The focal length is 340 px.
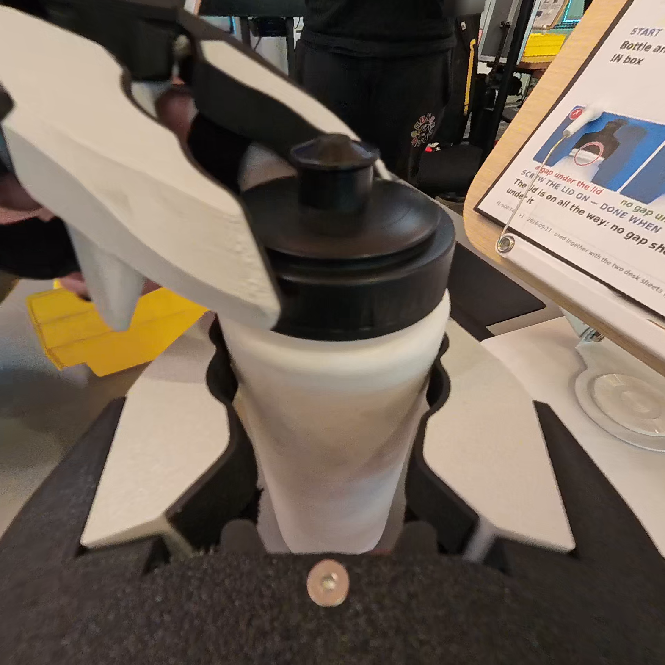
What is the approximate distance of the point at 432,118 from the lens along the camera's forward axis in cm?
104.5

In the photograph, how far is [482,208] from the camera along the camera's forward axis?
263 millimetres

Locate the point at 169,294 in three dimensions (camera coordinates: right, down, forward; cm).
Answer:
(-13.8, -3.1, 29.2)

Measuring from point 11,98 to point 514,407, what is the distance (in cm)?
12.0

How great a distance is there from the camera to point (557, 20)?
247.0 cm

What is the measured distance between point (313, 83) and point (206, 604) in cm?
119.7

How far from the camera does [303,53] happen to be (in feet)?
3.266

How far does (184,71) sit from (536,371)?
1.110 ft

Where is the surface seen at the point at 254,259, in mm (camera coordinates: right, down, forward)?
(-15, -14, 66)

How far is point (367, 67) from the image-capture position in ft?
2.994

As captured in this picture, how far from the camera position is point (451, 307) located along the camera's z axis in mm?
396

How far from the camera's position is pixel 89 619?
46 millimetres

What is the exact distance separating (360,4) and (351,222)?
1.046 meters

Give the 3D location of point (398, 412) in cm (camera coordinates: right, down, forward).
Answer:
(2.1, 2.5, 10.4)

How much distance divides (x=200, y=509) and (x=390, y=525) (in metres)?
0.195

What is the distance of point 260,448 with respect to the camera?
0.129 meters

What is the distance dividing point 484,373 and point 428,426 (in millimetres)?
28

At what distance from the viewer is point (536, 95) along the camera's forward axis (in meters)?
0.251
